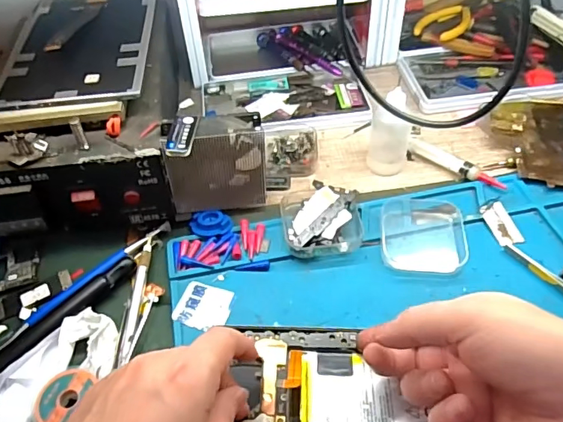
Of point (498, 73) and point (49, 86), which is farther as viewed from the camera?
point (498, 73)

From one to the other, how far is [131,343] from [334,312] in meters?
0.150

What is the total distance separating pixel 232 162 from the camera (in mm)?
399

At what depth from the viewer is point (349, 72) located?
550mm

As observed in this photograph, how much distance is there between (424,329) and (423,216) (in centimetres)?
18.0

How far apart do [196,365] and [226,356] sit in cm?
2.6

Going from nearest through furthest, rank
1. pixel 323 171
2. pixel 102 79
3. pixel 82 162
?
pixel 82 162 < pixel 102 79 < pixel 323 171

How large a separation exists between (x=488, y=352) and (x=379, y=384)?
10.6 cm

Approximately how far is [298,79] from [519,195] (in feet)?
0.872

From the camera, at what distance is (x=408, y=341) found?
25.8cm

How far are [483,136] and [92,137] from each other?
0.365 meters

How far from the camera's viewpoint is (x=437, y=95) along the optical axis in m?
0.531

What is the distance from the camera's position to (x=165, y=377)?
0.743ft

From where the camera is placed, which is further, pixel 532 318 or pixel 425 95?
pixel 425 95

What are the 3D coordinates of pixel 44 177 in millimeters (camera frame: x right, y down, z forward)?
(-181, -26, 356)

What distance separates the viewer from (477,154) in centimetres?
47.0

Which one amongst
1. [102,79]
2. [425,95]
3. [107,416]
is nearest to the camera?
[107,416]

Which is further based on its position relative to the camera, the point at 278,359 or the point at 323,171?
the point at 323,171

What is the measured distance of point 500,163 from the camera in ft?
1.490

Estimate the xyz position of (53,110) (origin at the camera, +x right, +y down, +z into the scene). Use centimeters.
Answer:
(-17.9, -7.9, 36.6)

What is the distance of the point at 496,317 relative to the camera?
0.746 feet

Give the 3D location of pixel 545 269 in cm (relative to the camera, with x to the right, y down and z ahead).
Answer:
(19.5, 4.4, 36.9)

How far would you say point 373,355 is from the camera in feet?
0.941
